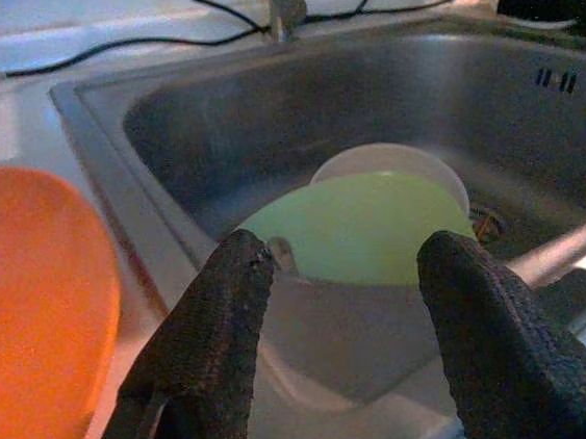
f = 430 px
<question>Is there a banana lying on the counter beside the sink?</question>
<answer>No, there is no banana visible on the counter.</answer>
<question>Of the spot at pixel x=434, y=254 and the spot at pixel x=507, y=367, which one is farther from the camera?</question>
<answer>the spot at pixel x=434, y=254</answer>
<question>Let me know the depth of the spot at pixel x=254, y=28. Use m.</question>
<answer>0.522m</answer>
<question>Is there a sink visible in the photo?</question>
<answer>Yes, there is.</answer>
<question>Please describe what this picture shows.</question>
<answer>The picture shows two dark gripper fingers in front of a metal sink that holds a pale green item and a whitish round item, with an orange object on the counter to the left.</answer>
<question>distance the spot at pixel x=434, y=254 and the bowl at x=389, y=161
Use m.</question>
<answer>0.394m</answer>
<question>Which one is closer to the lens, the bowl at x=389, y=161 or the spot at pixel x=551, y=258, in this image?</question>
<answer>the spot at pixel x=551, y=258</answer>
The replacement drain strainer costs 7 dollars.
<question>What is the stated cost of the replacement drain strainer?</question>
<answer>7 dollars</answer>
